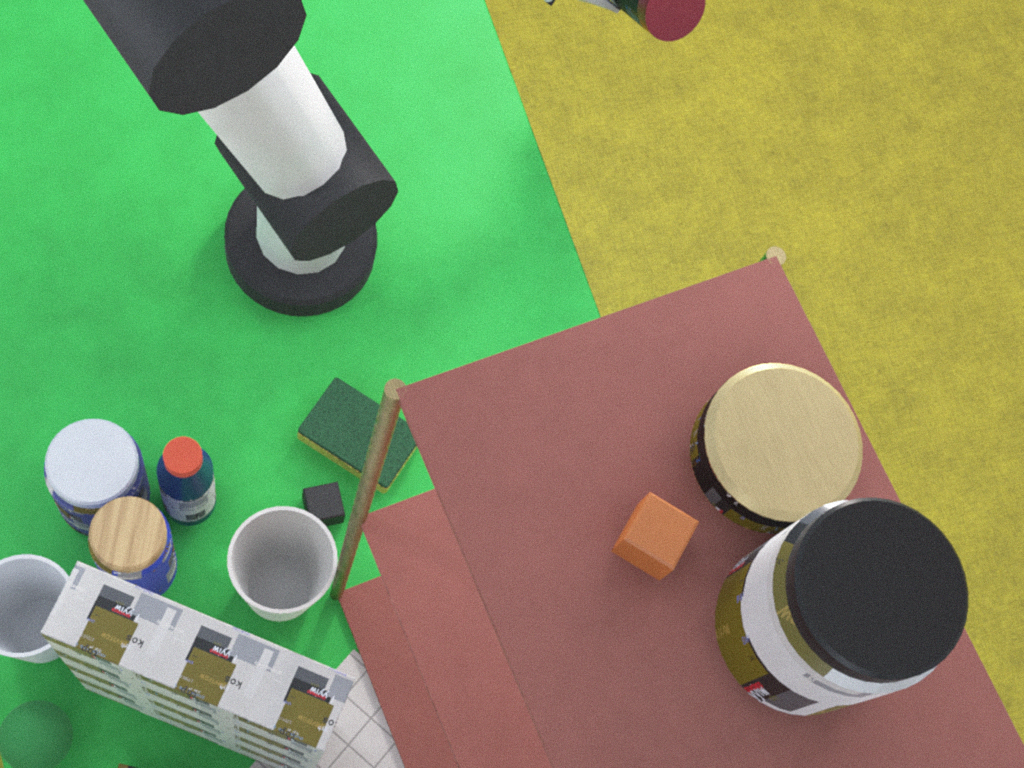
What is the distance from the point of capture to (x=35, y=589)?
3.852 feet

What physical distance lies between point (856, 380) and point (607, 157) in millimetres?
497

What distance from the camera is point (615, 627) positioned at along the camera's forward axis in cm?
71.6

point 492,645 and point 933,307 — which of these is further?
point 933,307

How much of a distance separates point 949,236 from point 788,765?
164.3cm

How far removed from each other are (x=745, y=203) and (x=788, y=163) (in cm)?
10.5

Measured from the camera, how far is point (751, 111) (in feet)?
7.273

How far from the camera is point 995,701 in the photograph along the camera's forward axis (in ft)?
2.419

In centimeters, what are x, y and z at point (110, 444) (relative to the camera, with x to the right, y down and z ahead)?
(-32.3, 4.9, 114.7)

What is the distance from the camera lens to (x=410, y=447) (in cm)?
127.8

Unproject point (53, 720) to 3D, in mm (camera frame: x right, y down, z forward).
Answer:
(-363, 266, 1126)

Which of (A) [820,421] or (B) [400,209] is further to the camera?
(B) [400,209]

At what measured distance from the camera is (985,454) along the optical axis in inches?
82.20

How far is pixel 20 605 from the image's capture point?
118.9 cm

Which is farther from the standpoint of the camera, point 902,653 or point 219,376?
point 219,376

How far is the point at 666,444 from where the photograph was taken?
754 millimetres

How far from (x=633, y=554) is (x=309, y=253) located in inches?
22.57
